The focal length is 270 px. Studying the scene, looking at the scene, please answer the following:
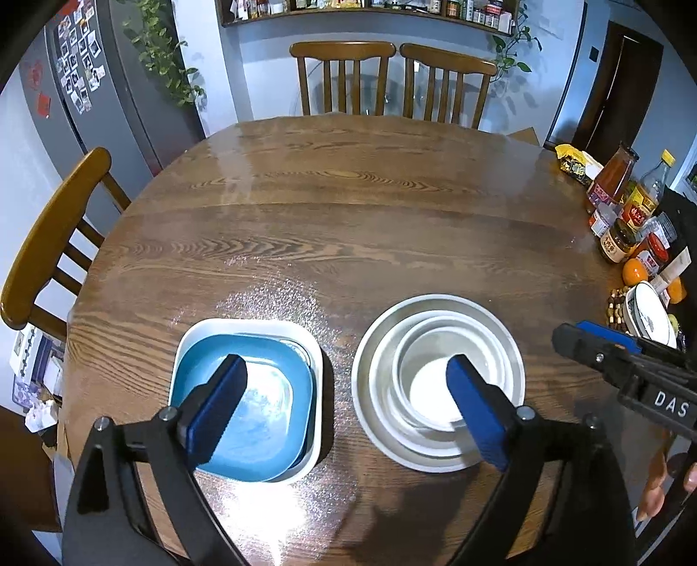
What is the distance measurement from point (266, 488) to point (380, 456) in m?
0.107

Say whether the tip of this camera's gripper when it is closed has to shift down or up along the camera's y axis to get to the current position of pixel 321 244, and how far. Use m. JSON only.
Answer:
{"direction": "up", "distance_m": 0.084}

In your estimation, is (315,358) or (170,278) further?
(170,278)

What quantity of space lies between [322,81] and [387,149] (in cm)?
94.2

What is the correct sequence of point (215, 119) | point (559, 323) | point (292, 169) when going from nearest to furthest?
point (559, 323)
point (292, 169)
point (215, 119)

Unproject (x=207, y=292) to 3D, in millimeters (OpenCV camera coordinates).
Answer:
(-170, 10, 286)

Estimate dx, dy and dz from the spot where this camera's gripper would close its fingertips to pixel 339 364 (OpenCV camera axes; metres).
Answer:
(-0.010, 0.040, 0.114)

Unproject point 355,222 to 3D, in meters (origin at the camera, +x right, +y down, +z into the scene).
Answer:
(0.007, -0.081, 0.341)

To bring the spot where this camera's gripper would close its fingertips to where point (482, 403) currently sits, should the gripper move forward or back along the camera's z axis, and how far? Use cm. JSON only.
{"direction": "back", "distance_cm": 5.0}

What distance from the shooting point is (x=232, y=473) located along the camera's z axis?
0.533ft

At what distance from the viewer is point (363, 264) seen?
1.002 feet

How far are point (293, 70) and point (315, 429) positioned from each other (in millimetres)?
1477

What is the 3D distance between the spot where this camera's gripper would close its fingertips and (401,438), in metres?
0.082

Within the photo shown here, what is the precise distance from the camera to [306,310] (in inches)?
10.84

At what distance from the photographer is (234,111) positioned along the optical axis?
41.85 inches

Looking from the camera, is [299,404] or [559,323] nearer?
[299,404]

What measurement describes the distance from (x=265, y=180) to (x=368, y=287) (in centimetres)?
25.7

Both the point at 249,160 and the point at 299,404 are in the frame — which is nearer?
the point at 299,404

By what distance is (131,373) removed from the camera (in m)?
0.226

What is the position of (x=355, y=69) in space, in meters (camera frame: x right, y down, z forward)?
(0.023, -0.929, 0.878)

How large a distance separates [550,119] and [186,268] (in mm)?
1814

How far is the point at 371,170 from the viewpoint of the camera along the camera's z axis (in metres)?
0.406

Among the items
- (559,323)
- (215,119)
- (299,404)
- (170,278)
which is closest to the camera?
(299,404)

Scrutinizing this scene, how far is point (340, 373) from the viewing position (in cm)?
24.0

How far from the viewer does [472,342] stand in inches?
8.03

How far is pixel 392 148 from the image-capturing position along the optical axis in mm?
447

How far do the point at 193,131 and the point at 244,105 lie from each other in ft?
1.026
